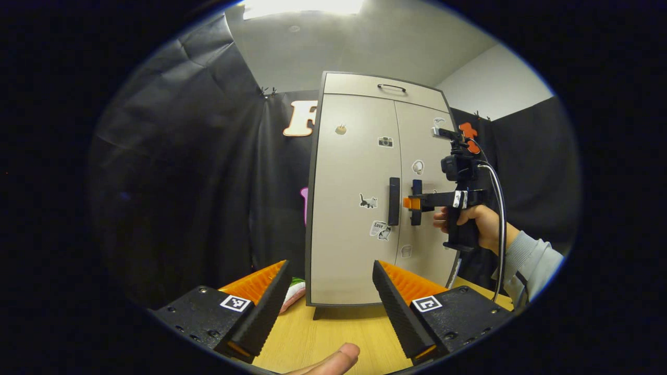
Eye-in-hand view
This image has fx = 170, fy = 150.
Which one is closer to the lens, the spot at pixel [287, 162] or the spot at pixel [205, 267], in this image?
The spot at pixel [205, 267]
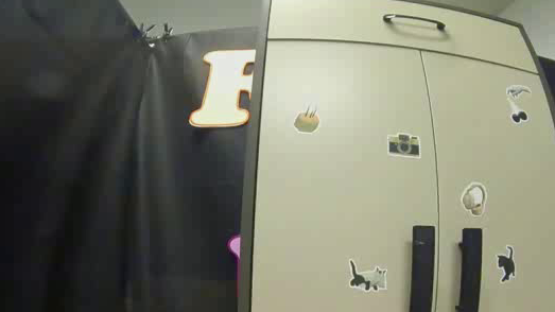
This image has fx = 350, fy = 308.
Which one is closer to the lens, the spot at pixel [366, 265] or the spot at pixel [392, 79], in this image?
The spot at pixel [366, 265]
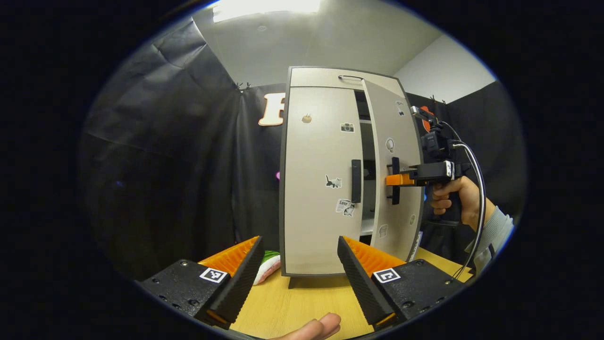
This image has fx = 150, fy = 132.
Which one is closer to the lens, the spot at pixel [364, 266] or the spot at pixel [346, 185], in this image?
The spot at pixel [364, 266]
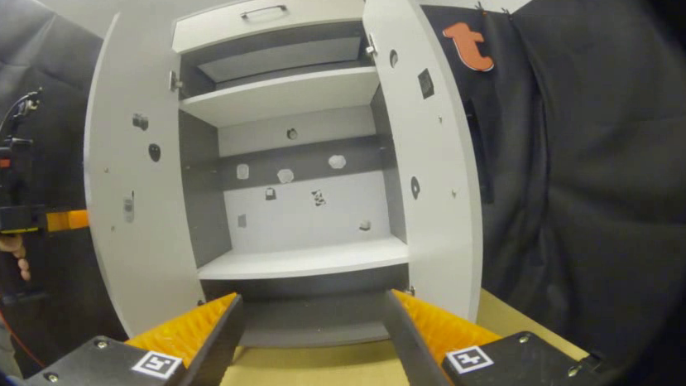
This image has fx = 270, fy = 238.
Which one is closer to the lens, the spot at pixel [210, 211] or the spot at pixel [506, 56], in this image?
The spot at pixel [210, 211]
